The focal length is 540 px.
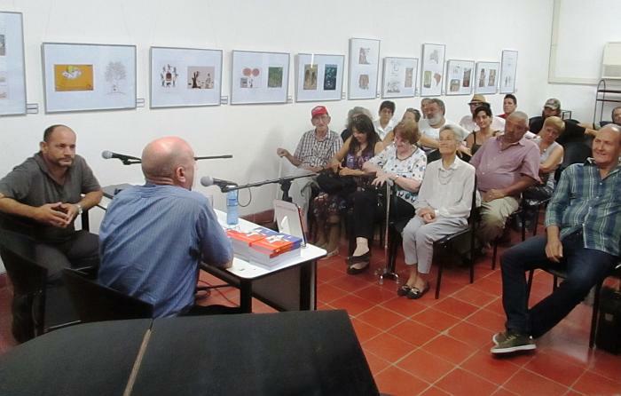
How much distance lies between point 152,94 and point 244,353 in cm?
368

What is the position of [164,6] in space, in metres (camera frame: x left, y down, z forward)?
(1.19, -1.56, 4.40)

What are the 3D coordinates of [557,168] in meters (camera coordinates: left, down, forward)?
(-2.42, -0.29, 5.27)

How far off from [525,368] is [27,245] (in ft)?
8.66

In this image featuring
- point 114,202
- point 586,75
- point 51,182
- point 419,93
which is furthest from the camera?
point 586,75

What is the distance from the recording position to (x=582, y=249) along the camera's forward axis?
3146 mm

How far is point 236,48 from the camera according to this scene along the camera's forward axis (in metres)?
4.95

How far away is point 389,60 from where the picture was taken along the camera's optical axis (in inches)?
252

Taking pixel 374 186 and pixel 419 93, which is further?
pixel 419 93

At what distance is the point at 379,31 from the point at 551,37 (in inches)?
183

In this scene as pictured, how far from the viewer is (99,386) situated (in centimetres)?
104

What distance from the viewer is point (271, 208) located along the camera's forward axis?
5664mm

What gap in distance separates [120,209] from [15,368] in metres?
1.10

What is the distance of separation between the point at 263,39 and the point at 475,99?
2911mm

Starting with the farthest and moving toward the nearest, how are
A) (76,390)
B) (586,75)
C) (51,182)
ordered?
(586,75), (51,182), (76,390)

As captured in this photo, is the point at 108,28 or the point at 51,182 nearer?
the point at 51,182

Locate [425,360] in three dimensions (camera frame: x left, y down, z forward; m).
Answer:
(-0.64, 0.91, 3.02)

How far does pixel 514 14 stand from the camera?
8.33m

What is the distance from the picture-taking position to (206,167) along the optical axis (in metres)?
4.99

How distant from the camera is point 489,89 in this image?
8.18m

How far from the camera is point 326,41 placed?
5.68m

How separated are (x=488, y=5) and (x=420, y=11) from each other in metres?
1.65

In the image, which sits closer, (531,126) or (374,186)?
(374,186)
